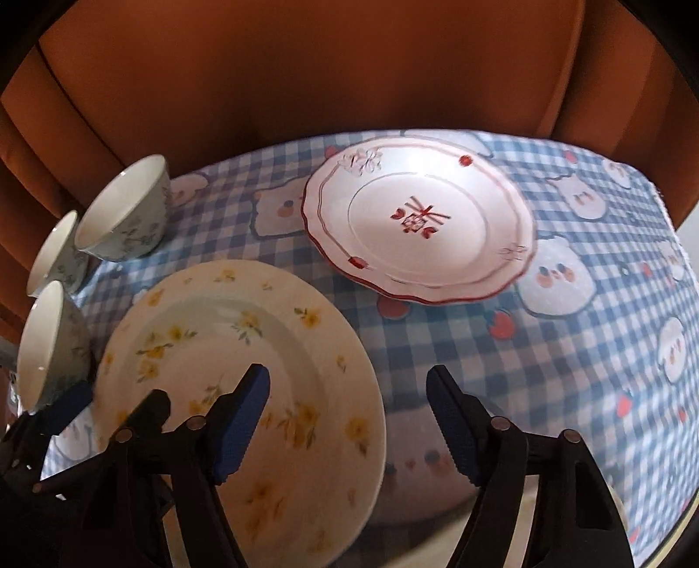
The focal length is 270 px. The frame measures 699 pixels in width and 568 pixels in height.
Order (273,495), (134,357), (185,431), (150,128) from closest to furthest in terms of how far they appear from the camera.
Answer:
1. (185,431)
2. (273,495)
3. (134,357)
4. (150,128)

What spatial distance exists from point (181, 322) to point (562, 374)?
27.0cm

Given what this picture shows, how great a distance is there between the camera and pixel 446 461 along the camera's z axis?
0.419 ft

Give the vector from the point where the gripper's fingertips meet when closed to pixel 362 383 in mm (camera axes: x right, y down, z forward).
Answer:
(6, 3, -8)

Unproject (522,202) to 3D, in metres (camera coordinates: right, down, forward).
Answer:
(0.139, -0.078, 0.171)

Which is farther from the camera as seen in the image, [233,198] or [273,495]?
[233,198]

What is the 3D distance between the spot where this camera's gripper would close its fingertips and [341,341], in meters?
0.017

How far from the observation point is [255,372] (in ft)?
0.325

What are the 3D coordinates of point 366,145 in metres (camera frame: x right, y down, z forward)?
(0.017, -0.139, 0.215)

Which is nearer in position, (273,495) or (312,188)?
(273,495)

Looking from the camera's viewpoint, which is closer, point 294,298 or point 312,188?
point 294,298

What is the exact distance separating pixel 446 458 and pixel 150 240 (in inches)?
11.40

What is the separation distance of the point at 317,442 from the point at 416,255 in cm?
13.7

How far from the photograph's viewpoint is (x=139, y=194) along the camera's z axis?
21.2cm

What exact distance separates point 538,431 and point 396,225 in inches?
7.14

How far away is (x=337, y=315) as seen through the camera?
5.45 inches

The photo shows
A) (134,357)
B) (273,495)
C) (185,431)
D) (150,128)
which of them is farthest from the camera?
(150,128)

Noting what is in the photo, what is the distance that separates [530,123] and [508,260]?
26.8cm

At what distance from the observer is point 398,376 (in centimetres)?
15.5

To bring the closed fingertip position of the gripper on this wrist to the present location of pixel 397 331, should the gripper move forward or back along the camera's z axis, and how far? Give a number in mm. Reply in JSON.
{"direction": "forward", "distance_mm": 38}

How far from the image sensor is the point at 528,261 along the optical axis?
146 millimetres

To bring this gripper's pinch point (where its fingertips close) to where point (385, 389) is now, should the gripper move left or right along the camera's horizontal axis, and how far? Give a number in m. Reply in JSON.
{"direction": "right", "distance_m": 0.021}

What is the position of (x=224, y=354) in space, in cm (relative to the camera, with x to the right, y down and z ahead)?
(-7.9, 3.5, 15.8)

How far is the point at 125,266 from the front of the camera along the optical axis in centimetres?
22.2

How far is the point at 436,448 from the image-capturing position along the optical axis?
133 millimetres

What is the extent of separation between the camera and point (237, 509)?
0.366 ft

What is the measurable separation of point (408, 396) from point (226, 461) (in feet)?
0.367
